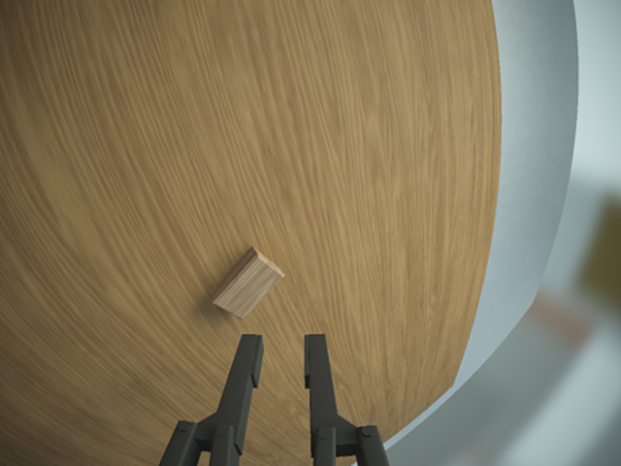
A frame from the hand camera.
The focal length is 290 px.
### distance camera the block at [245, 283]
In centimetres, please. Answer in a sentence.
In this image, the depth of the block at [245, 283] is roughly 17.5 centimetres.

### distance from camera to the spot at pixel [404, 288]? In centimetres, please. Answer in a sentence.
The range from the camera to the spot at pixel [404, 288] is 29.3 centimetres.

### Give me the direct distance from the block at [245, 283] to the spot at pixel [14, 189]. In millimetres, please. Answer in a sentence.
The real-world distance between the block at [245, 283] and the spot at pixel [14, 189] is approximately 150 millimetres.

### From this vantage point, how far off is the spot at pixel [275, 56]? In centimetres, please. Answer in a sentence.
The camera is separated from the spot at pixel [275, 56] by 14.1 centimetres.

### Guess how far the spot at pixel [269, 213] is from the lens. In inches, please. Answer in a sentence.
The z-distance from the camera to the spot at pixel [269, 213] is 7.1 inches.

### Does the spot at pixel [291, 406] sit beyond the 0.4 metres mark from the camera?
No

